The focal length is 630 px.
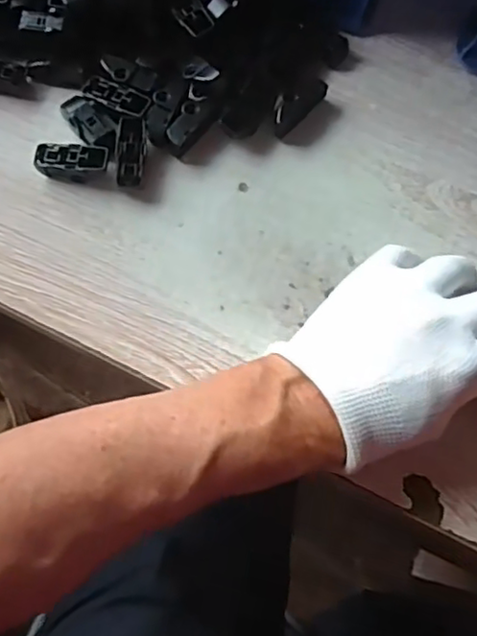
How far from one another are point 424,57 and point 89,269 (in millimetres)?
280

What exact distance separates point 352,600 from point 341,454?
2.500ft

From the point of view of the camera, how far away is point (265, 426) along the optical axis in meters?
0.321

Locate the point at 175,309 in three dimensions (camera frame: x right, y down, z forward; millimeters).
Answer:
(-39, -6, 384)

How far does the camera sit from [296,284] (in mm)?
400

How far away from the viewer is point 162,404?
324mm

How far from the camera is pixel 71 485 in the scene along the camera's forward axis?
0.290 m

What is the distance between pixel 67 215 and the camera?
391 millimetres

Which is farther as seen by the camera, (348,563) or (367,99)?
(348,563)

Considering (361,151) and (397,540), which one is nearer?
(361,151)

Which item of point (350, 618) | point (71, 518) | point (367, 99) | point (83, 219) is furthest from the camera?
point (350, 618)

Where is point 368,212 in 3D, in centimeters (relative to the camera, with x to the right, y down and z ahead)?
(8.2, -6.9, 41.4)

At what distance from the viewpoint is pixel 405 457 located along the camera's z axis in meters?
0.373

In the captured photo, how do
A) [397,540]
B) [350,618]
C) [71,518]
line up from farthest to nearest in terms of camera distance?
1. [397,540]
2. [350,618]
3. [71,518]

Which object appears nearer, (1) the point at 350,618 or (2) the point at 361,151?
(2) the point at 361,151

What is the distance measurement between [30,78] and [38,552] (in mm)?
297

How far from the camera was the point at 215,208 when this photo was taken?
1.329ft

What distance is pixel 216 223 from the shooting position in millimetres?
403

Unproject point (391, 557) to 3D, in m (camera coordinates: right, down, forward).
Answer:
(0.238, 0.380, 1.096)

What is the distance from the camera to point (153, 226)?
39.7 centimetres

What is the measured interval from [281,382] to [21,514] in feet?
0.461

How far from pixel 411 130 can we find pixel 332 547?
33.53 inches

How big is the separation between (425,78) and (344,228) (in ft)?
0.434
